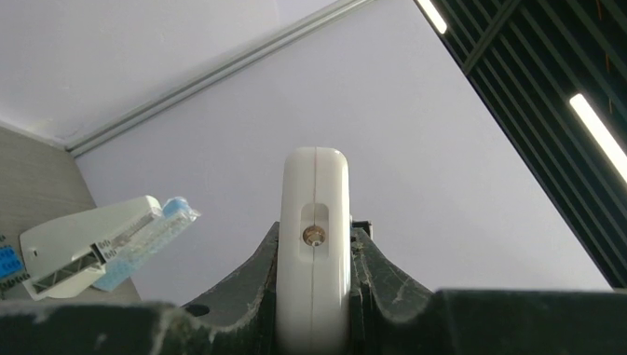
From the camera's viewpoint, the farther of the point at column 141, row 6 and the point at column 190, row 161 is the point at column 190, row 161.
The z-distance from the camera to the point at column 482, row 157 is 37.9 inches.
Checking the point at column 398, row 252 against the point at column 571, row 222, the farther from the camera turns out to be the point at column 571, row 222.
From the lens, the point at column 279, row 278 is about 3.7 inches away.
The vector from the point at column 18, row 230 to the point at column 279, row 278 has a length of 28.1 inches.
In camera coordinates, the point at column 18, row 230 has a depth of 25.2 inches.
